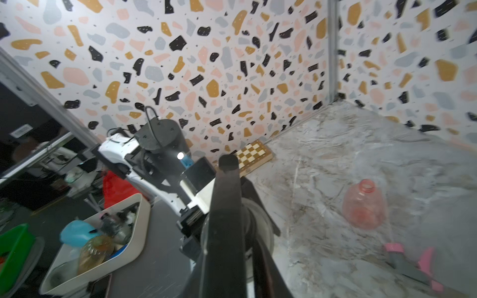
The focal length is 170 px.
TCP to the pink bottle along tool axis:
0.232 m
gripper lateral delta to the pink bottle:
right by 0.301 m
